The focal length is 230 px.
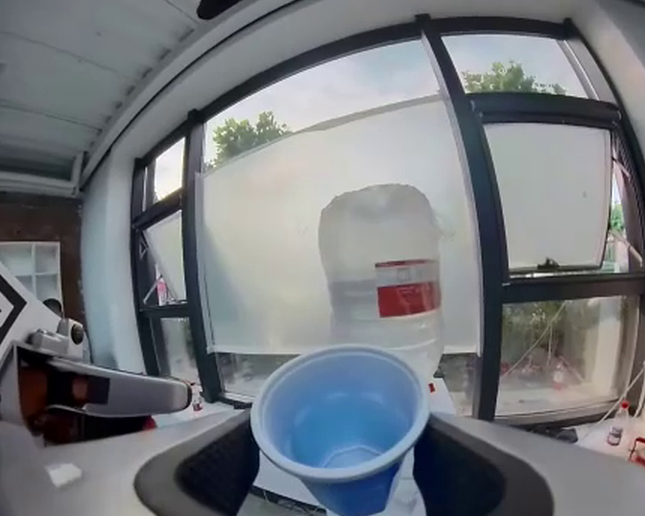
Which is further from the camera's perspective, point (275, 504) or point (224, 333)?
point (224, 333)

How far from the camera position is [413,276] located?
15.10 inches

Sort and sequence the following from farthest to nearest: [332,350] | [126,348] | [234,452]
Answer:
1. [126,348]
2. [332,350]
3. [234,452]

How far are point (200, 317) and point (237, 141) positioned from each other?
1186 millimetres

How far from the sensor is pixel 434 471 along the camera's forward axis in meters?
0.05

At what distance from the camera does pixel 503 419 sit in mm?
692

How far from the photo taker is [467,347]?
0.82 m

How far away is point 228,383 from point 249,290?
0.73 m

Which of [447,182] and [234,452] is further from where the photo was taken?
[447,182]

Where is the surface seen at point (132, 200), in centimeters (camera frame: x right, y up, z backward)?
(-178.8, 61.4, -183.5)

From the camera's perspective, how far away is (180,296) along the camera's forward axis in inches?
62.87

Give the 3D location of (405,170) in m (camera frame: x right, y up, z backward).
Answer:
(0.374, 0.412, -0.999)

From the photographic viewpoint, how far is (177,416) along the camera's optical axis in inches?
42.85

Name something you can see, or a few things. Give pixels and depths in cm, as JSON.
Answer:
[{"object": "bottle", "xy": [383, 278], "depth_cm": 38.6}, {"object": "cup", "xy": [342, 428], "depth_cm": 9.4}]

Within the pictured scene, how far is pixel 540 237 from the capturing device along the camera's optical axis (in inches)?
29.61

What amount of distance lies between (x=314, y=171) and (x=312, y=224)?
0.28 meters

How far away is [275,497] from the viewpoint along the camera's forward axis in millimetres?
734

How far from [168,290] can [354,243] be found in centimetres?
185.3
